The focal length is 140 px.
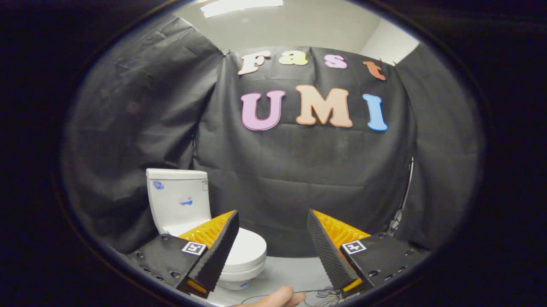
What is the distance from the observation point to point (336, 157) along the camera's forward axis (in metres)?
0.727

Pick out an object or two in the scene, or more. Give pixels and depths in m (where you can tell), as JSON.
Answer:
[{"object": "toilet", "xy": [183, 213], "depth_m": 0.534}, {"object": "floor", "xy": [290, 268]}, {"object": "small round blue sticker", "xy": [158, 185]}, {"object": "little greenish label", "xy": [205, 185], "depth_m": 0.695}, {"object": "bright light panel", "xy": [239, 6]}]

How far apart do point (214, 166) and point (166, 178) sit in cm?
43.1

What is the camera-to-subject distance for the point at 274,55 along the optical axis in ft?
2.819

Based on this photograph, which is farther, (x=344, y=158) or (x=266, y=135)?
(x=266, y=135)

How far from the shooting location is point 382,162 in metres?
0.664

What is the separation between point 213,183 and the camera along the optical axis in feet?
2.949

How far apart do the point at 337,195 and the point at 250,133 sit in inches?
26.53

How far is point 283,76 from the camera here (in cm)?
81.9

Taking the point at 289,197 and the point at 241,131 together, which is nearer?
the point at 289,197

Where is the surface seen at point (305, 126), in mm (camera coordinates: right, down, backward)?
(159, -216, -774)

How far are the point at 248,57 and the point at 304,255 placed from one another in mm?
1876

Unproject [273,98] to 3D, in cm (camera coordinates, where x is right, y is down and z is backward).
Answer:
(-2.8, -44.7, -82.0)

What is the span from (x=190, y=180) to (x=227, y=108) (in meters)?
0.641

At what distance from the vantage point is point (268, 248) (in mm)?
771

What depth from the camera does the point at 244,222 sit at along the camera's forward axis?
0.820m

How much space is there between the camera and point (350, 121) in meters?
0.717
